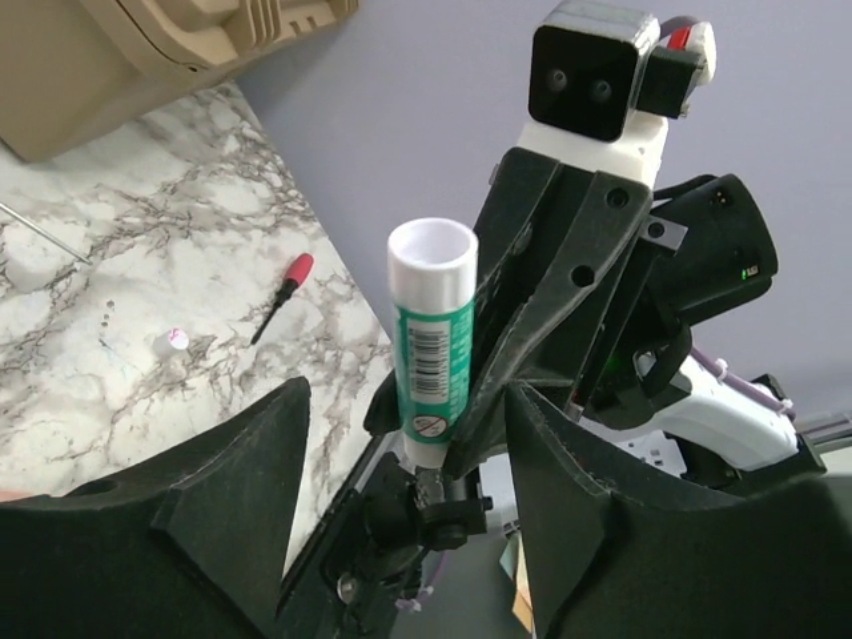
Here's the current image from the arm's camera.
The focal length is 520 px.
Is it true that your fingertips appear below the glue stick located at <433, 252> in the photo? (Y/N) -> Y
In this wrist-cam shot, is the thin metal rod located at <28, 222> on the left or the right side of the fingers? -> Left
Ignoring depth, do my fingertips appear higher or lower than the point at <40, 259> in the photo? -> Lower
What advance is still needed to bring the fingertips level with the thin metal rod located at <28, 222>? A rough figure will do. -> 22 cm
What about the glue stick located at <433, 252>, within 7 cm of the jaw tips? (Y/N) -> Y
